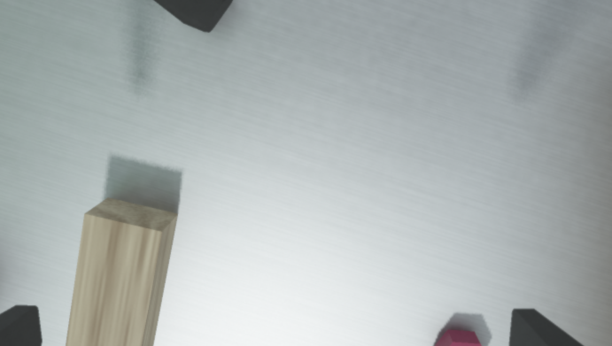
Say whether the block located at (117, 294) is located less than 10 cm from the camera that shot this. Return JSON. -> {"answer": false}
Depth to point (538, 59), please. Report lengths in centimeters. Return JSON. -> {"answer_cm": 17}
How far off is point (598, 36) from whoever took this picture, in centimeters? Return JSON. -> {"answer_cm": 17}
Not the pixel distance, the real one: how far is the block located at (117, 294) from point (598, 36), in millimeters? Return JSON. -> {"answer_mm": 167}
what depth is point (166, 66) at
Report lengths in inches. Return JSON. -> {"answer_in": 7}
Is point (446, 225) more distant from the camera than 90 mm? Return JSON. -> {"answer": true}
